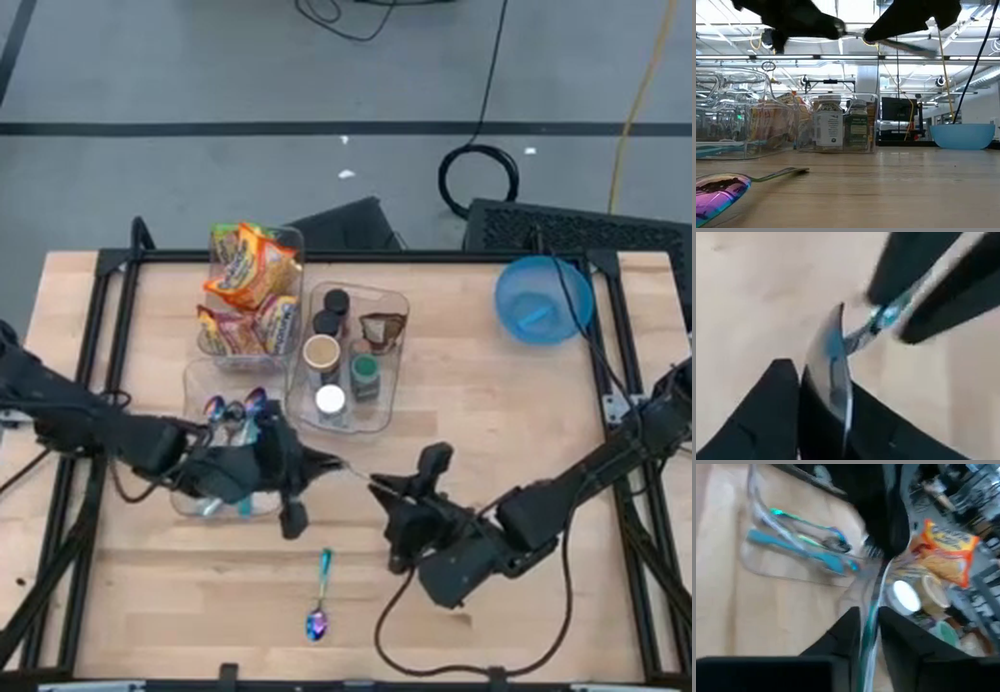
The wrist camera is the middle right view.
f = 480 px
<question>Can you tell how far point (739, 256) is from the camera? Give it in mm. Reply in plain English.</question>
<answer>From where the picture was taken, point (739, 256) is about 412 mm away.</answer>
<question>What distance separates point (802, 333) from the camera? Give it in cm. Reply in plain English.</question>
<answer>Measured from the camera, point (802, 333) is 36.8 cm away.</answer>
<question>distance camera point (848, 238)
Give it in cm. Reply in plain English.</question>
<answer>The camera sees point (848, 238) at a depth of 46.3 cm.</answer>
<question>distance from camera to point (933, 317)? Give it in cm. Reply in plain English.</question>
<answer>Looking through the camera, point (933, 317) is about 15.3 cm away.</answer>
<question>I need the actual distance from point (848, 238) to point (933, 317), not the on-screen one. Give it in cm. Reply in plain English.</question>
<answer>Point (848, 238) and point (933, 317) are 32.5 cm apart.</answer>
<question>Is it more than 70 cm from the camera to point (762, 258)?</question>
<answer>No.</answer>
